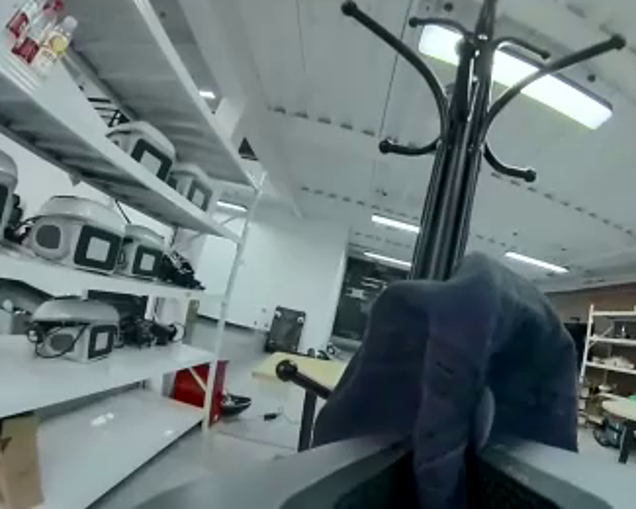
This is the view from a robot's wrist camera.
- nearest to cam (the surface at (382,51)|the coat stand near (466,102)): The coat stand near (466,102)
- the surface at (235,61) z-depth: 7 ft
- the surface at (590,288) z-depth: 11 ft
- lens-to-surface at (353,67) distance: 7 ft
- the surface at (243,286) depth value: 18 ft
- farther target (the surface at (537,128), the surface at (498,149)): The surface at (498,149)
